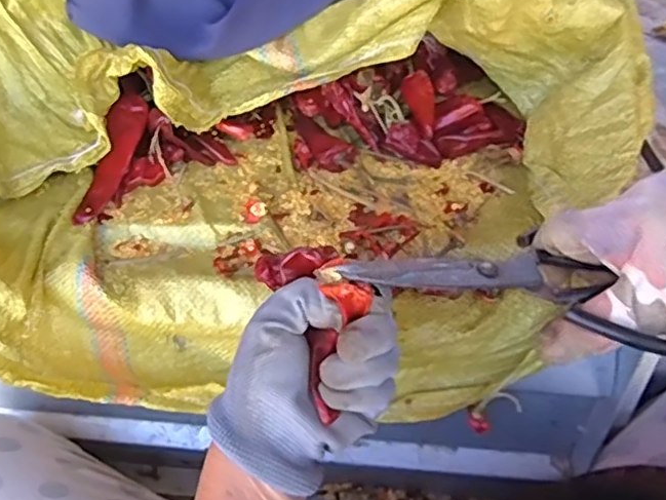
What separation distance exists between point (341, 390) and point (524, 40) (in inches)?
13.94

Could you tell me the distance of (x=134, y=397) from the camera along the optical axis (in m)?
0.475

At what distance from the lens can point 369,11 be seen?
0.497 meters

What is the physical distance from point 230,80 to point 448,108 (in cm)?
19.2

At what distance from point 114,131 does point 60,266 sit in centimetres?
12.5

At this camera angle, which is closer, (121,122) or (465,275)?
(465,275)

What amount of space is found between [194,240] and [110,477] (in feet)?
0.678

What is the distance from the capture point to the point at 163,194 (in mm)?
517

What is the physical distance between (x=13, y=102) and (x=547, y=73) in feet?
1.533

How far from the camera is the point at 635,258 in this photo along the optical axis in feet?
1.112

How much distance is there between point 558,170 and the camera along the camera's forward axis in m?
0.510

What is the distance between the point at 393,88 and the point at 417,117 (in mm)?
59

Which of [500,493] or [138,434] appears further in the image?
[500,493]

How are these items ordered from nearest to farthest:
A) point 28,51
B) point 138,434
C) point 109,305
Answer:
1. point 109,305
2. point 28,51
3. point 138,434

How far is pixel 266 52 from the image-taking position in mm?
523

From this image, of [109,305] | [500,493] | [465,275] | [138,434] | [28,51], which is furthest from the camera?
[500,493]

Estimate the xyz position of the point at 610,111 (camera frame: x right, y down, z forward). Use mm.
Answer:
(200, -105, 516)

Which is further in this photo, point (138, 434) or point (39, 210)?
point (138, 434)

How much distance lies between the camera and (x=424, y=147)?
1.812ft

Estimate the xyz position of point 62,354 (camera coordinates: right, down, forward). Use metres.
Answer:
(-0.207, 0.081, 0.460)

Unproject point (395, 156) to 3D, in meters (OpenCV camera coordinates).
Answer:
(0.050, -0.081, 0.559)

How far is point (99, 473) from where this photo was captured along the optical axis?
50.2 cm

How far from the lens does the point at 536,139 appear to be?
1.771 feet
